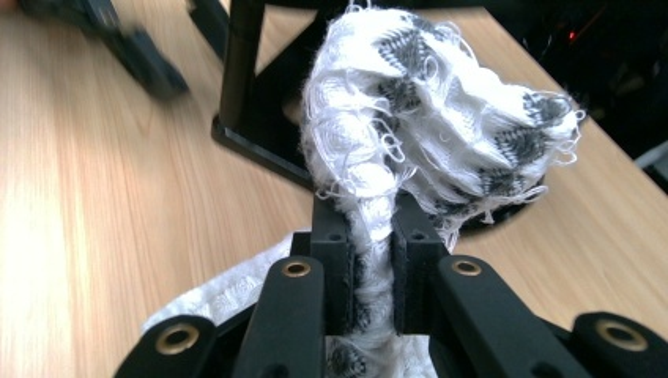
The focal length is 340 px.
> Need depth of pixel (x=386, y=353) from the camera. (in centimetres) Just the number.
8.5
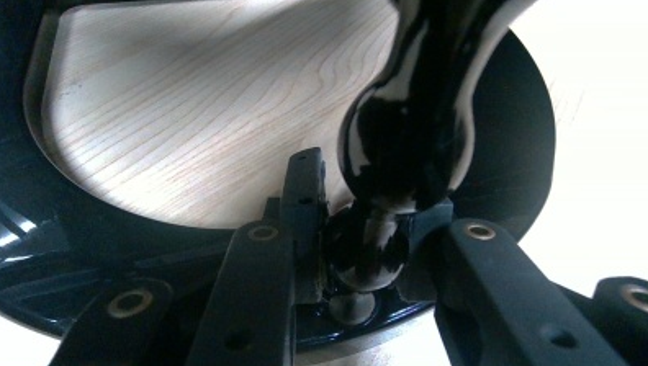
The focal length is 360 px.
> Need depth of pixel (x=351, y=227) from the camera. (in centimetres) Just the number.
8.0
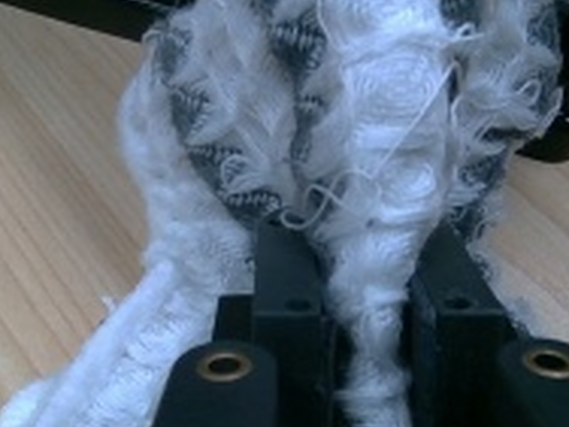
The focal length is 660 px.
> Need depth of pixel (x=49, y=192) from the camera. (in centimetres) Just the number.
14.3
